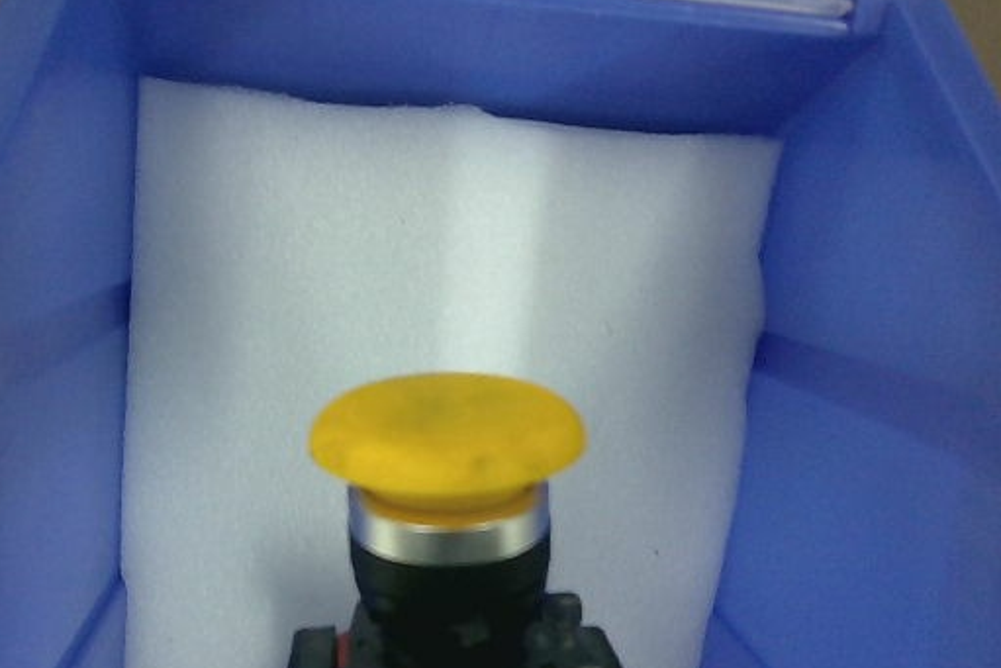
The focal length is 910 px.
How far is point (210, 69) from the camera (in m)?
0.237
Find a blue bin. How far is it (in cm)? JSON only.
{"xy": [857, 637], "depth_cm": 21.4}
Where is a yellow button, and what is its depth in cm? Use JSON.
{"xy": [447, 445], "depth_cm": 13.3}
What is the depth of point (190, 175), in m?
0.246
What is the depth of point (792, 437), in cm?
24.5
